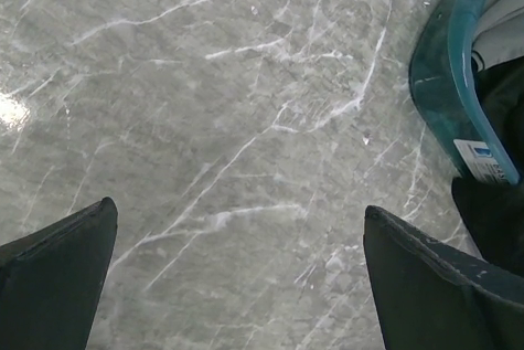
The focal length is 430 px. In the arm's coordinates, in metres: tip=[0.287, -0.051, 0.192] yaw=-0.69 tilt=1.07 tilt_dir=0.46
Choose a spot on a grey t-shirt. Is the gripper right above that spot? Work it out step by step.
Grey t-shirt: at (522, 4)
Spot straight below the gripper: (91, 197)
Offset right in the picture ≈ 0.373 m
Offset up in the picture ≈ 0.190 m
Picture right, in the arm's axes = (cos(yaw), sin(yaw)) = (cos(-0.69), sin(-0.69)) = (0.771, -0.637)
Picture up, in the arm's axes = (-sin(yaw), cos(yaw)) = (0.637, 0.771)
Move = offset right × picture right + offset up × picture up = 0.373 × (0.771, -0.637) + 0.190 × (0.637, 0.771) = (0.409, -0.091) m
Target = tip + move = (0.287, -0.051) + (0.409, -0.091) = (0.696, -0.142) m
Distance to move = √(0.409² + (-0.091)²) = 0.419 m
Lined up (within 0.02 m)? 0.419 ≥ 0.02, so no
